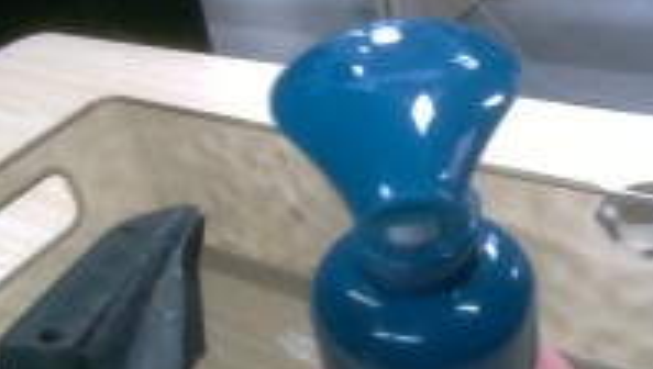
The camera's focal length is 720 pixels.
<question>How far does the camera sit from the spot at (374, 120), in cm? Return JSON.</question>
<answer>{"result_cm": 7.8}</answer>
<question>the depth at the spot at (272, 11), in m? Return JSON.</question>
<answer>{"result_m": 2.468}</answer>
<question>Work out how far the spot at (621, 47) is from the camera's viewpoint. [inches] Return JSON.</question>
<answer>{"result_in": 72.4}</answer>
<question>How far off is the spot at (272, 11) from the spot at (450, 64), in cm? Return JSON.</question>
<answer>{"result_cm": 246.0}</answer>
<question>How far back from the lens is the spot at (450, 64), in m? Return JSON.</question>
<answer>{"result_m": 0.083}</answer>
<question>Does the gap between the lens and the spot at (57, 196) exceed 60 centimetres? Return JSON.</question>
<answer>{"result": false}</answer>
